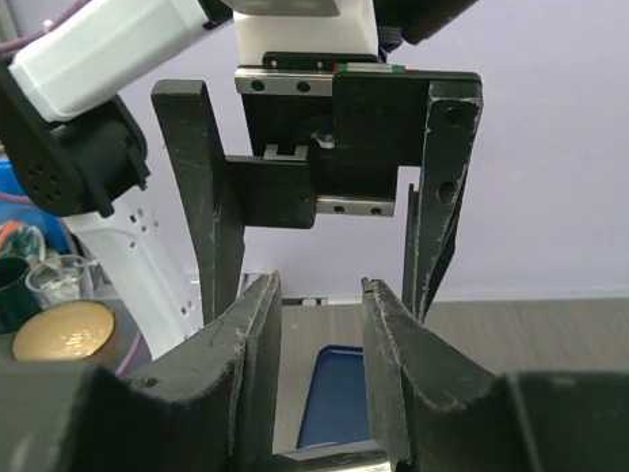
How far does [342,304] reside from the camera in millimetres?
834

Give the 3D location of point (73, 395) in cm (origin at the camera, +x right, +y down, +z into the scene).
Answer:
(-1.3, 0.9, 2.9)

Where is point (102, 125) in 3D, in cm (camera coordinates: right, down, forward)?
(-17.7, -9.2, 44.6)

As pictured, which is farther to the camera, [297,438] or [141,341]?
[141,341]

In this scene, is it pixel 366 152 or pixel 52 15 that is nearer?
pixel 366 152

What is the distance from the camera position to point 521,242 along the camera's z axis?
83.0 cm

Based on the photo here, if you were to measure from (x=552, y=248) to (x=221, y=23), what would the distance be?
0.70m

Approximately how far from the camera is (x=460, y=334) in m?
0.76

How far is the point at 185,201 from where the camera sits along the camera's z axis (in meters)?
0.24

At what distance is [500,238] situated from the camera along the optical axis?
827 mm

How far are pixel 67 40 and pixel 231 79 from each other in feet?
1.17

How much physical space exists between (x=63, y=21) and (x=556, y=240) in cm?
73.8

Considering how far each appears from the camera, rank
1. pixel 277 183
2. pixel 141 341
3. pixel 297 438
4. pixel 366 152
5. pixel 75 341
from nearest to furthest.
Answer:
pixel 366 152 → pixel 277 183 → pixel 297 438 → pixel 75 341 → pixel 141 341

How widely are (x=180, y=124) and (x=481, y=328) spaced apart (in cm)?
64.3

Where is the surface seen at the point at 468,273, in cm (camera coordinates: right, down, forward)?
(25.4, 6.1, 86.7)

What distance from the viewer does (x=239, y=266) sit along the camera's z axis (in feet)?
0.93

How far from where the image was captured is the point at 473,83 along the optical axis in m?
0.21

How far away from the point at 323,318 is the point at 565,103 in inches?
18.04

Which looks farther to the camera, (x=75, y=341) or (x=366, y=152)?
(x=75, y=341)

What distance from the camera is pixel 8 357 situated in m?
0.76

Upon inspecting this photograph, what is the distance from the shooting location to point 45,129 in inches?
15.81

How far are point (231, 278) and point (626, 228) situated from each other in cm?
75.5

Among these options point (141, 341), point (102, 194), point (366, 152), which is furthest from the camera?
point (141, 341)
